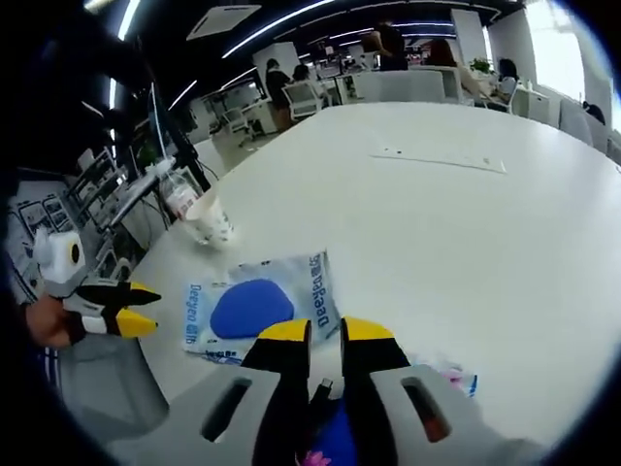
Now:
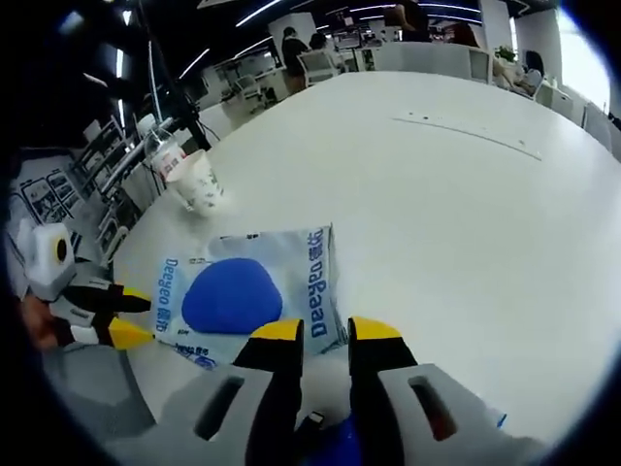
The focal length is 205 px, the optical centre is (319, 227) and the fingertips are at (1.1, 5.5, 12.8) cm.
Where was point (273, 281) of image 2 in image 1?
[286, 294]
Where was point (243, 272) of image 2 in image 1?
[261, 290]
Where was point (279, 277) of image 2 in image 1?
[290, 290]
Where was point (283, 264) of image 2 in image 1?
[292, 281]
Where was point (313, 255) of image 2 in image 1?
[314, 273]
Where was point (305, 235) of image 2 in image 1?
[306, 259]
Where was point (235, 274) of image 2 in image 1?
[256, 292]
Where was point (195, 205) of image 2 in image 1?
[211, 240]
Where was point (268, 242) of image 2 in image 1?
[278, 266]
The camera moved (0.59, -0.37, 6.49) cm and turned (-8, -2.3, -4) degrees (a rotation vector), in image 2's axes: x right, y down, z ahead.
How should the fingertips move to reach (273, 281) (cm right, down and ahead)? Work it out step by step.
Same point in image 1: (286, 294)
Lens distortion: too large to triangulate
Depth by eye: about 16.2 cm
Right of the camera: about -3.8 cm
Down from the camera: about 4.4 cm
Offset = (right, down, depth) - fingertips = (-3.8, 4.4, 16.2) - (1.1, 5.5, 12.8) = (-4.9, -1.1, 3.4) cm
Would closing now pinch that exact spot? no
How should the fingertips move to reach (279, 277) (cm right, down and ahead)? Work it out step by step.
Same point in image 1: (290, 290)
Lens distortion: too large to triangulate
Depth by eye: about 16.3 cm
Right of the camera: about -3.3 cm
Down from the camera: about 4.1 cm
Offset = (right, down, depth) - fingertips = (-3.3, 4.1, 16.3) - (1.1, 5.5, 12.8) = (-4.4, -1.4, 3.5) cm
Would closing now pinch that exact spot? no
